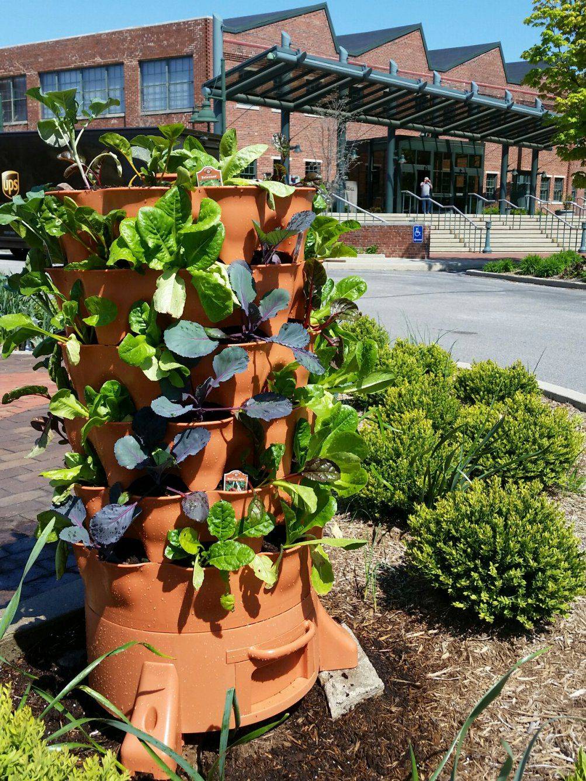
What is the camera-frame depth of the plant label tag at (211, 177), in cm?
178.8
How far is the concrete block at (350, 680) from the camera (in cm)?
218.6
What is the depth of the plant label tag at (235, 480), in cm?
186.2
